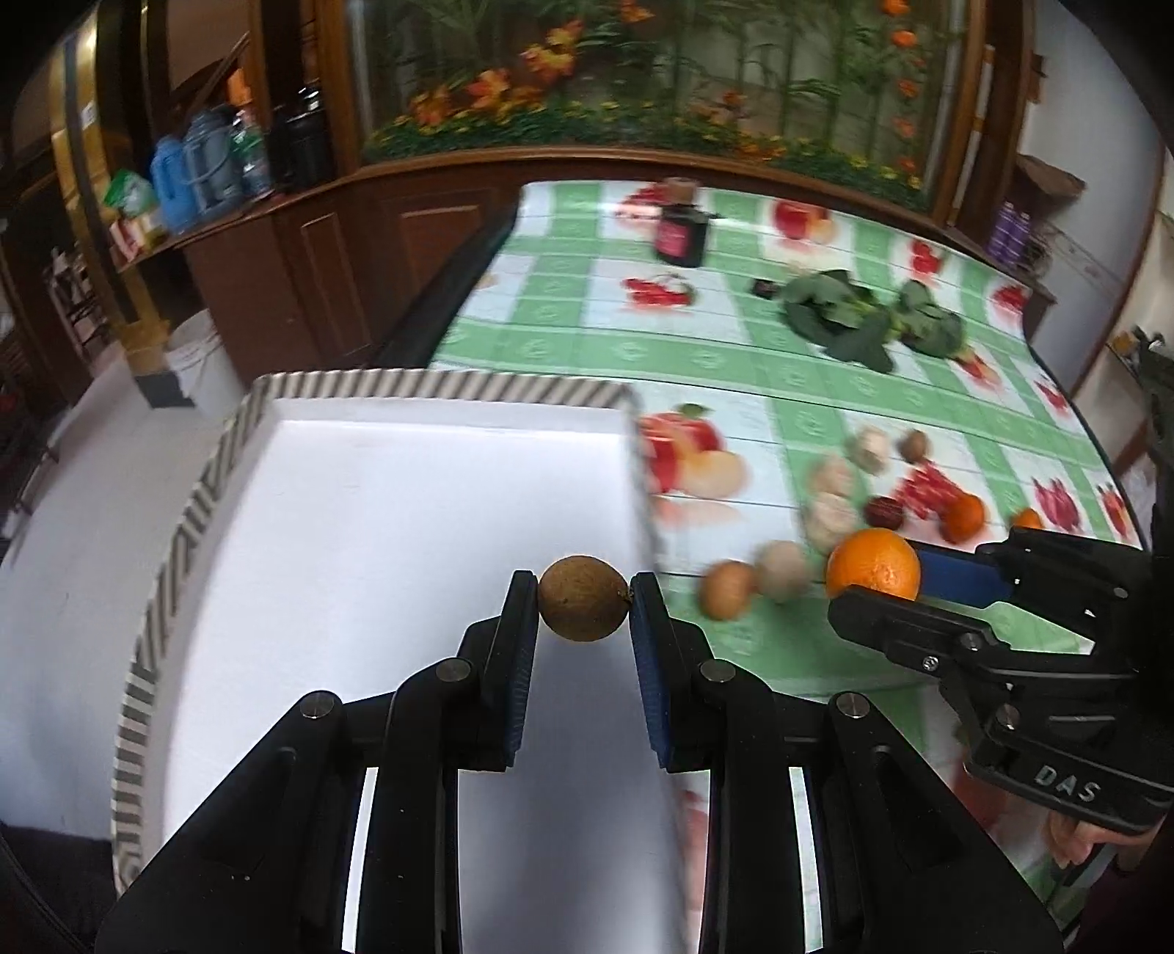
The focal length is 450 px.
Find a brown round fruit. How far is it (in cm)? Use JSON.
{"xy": [585, 601], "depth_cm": 11.6}
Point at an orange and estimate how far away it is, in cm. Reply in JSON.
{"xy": [874, 558], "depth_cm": 12.5}
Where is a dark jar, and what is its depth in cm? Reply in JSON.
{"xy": [682, 227], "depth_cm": 39.2}
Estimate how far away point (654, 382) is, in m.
0.30
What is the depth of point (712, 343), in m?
0.33
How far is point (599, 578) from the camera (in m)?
0.12
